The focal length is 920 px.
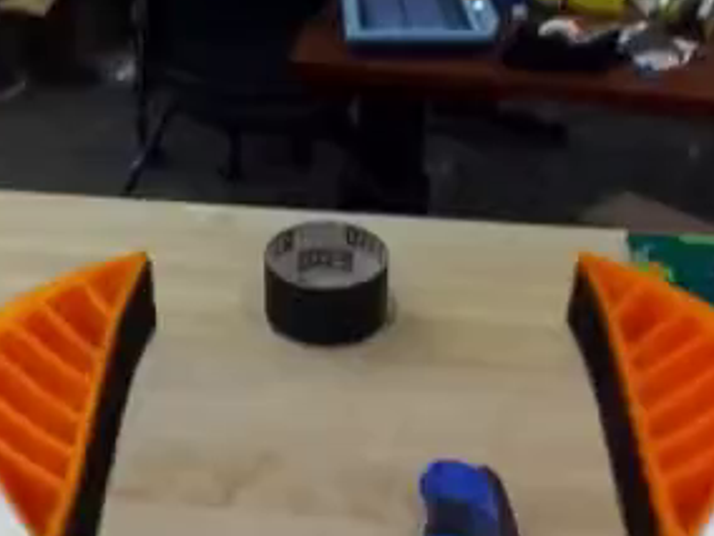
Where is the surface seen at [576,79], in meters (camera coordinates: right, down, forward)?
(0.308, -0.266, 1.286)

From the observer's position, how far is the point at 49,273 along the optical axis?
0.675 metres

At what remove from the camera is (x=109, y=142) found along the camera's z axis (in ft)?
9.466

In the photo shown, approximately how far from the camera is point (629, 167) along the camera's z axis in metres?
2.775

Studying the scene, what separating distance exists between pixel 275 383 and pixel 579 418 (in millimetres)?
189

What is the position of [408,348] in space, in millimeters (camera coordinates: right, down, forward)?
(34, 53, 619)

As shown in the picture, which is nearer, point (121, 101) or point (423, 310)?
point (423, 310)

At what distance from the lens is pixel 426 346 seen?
62.2cm

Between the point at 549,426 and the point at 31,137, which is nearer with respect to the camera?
the point at 549,426

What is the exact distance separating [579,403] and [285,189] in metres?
2.057

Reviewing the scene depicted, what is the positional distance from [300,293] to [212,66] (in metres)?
1.502

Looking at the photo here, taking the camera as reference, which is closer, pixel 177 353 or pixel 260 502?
pixel 260 502

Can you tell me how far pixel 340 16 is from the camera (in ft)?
4.796

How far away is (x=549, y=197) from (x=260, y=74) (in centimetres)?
101.1

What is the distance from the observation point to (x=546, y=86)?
1.275 meters

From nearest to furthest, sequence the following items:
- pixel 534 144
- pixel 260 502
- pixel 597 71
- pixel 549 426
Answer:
pixel 260 502 → pixel 549 426 → pixel 597 71 → pixel 534 144

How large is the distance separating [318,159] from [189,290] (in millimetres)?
2115

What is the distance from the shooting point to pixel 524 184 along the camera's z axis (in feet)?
8.726

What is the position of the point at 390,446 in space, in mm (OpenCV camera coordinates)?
(19, 104, 544)

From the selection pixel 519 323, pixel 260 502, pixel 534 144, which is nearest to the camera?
pixel 260 502

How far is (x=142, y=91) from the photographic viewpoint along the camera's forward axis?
2886mm

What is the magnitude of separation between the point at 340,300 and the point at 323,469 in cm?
11.5

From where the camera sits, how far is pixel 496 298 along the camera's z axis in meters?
0.669
